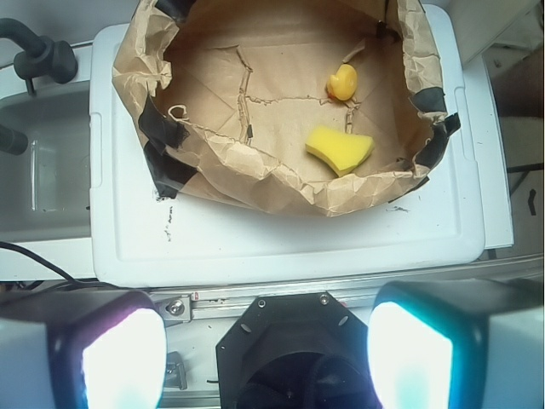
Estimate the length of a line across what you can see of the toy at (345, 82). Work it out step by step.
Physical size ≈ 3.1 cm
Edge pixels: (327, 82), (357, 82)
Size in the image = 357 − 327 = 30 px
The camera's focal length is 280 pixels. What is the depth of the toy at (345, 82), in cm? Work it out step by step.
Depth = focal length × physical size / size in the image = 280 × 3.1 / 30 = 28.9 cm
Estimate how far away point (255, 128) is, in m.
0.307
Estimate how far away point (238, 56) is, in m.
0.314
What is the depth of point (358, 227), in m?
0.306
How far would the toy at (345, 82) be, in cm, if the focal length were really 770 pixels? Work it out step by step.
Depth = focal length × physical size / size in the image = 770 × 3.1 / 30 = 79.6 cm
